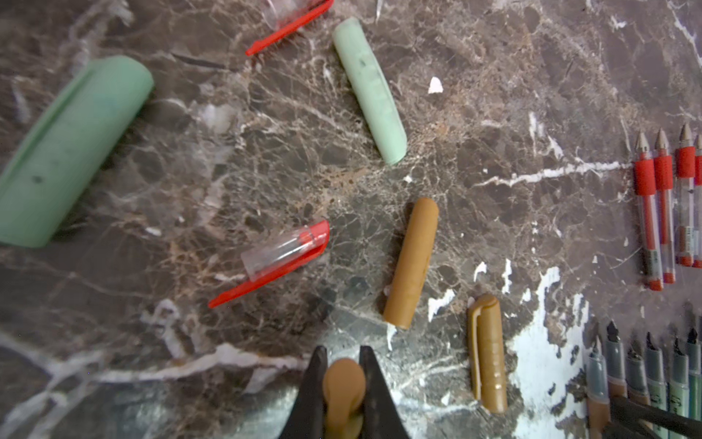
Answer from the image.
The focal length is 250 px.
What's the distance to the point at (399,95) from the camera position? (in mm)
=> 125
More than 110 mm between the camera and the point at (567,278)?
=> Yes.
closest to cam between the point at (554,197) and the point at (633,36)?
=> point at (554,197)
How much extra distance from the camera does the point at (527,386) have compared with the point at (170,371)? (in mm)
=> 74
Along the viewing direction, how far away is the point at (468,363)? (in mm)
=> 142
Estimate the true distance between the point at (633,36) and the point at (468,363). (in mm)
=> 310
